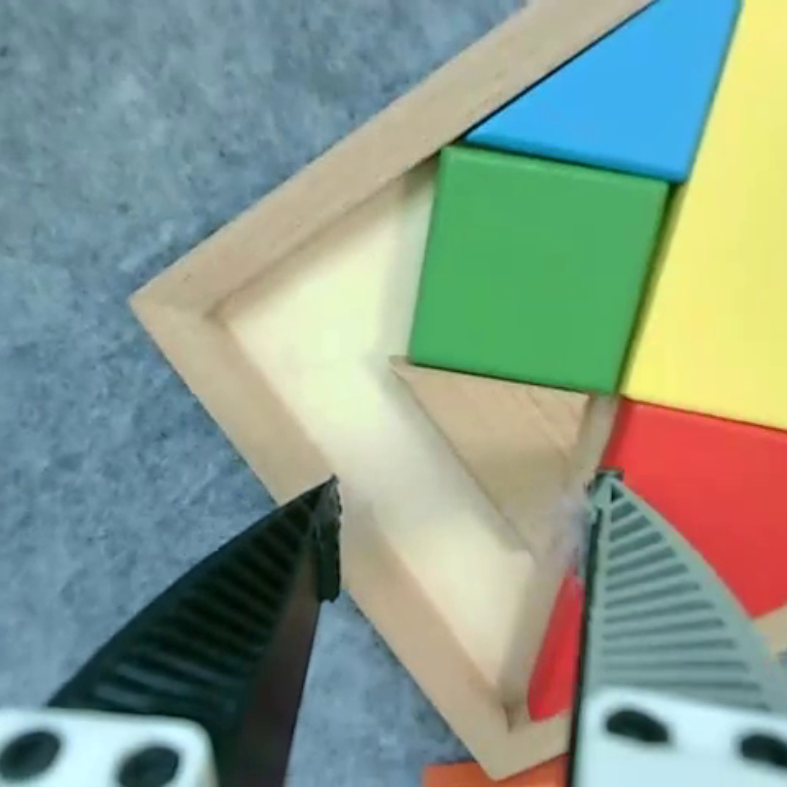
To bring the green square into the middle of the view after focusing on the big yellow triangle near <771, 327>, should I tell the operator to pan right or left?
A) left B) right
A
A curtain drawn across the picture starting from the left side would cover which first, the green square or the big yellow triangle near <771, 327>?
A) the big yellow triangle B) the green square
B
Printing this photo line by line beginning at the top, would the green square start printing earlier than the tan triangle near <530, 441>?
A) no B) yes
B
